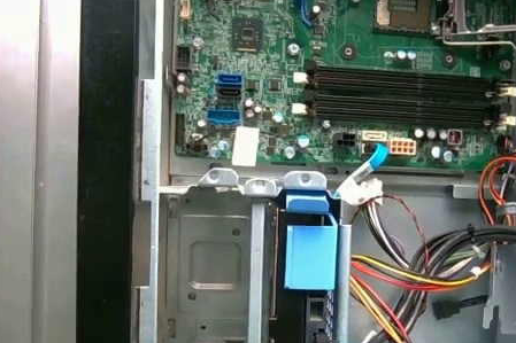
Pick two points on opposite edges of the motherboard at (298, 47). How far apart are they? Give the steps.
Real size ≈ 24.5 cm
Edge pixels: (175, 47), (515, 47)
Apparent size = 515 - 175 = 340 px
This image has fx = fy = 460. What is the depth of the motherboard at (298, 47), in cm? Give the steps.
Distance from the camera = focal length · real size / apparent size = 460 · 24.5 / 340 = 33.1 cm
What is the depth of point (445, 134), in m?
0.32
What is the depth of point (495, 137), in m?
0.34
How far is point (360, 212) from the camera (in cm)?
33.6
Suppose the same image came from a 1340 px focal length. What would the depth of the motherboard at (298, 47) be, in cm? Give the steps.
Distance from the camera = focal length · real size / apparent size = 1340 · 24.5 / 340 = 96.6 cm
